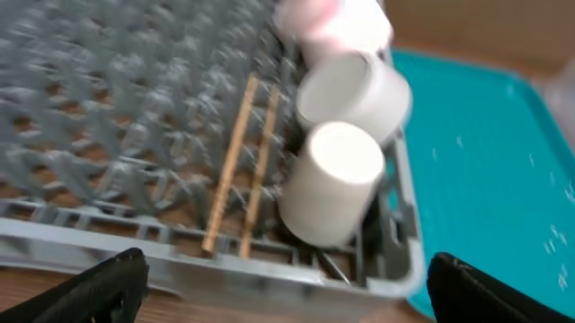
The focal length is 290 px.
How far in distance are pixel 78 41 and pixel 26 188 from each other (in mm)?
225

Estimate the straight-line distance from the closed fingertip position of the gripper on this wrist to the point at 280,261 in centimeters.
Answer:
19.4

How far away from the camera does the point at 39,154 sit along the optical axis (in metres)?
0.285

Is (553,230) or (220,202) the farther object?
(553,230)

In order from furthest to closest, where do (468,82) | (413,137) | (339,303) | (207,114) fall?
(468,82) > (413,137) > (207,114) > (339,303)

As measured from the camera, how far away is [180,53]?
1.329ft

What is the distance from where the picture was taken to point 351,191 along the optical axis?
20.0 cm

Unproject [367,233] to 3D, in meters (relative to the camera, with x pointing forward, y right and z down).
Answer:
(0.279, 0.075, 0.069)

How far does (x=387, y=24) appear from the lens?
13.68 inches

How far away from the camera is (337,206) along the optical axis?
20.9 centimetres

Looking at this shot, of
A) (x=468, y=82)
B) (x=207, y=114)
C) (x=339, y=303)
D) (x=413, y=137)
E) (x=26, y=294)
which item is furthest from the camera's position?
(x=468, y=82)

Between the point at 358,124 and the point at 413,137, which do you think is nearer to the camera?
the point at 358,124

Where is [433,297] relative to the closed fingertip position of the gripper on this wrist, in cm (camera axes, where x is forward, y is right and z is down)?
(-0.2, 4.7, 1.0)

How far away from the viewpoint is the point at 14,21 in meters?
0.372

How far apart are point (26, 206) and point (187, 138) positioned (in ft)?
0.505

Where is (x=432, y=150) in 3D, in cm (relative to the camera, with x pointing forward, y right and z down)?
(38.9, 19.2, -1.6)

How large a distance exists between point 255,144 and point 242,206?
0.302 ft

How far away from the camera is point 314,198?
0.697 feet

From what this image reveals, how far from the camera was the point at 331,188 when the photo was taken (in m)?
0.200

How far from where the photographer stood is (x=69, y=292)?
2.52 inches

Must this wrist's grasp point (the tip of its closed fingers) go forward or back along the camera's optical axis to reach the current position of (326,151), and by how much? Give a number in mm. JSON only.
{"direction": "forward", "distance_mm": 111}

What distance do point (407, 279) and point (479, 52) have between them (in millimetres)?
558

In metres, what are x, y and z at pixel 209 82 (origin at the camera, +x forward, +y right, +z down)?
(0.383, -0.104, -0.104)

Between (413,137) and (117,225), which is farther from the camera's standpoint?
(413,137)

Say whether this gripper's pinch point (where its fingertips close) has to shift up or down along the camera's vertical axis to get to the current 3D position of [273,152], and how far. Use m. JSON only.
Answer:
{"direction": "up", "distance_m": 0.042}

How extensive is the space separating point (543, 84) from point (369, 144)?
1.676 feet

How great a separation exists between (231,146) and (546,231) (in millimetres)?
384
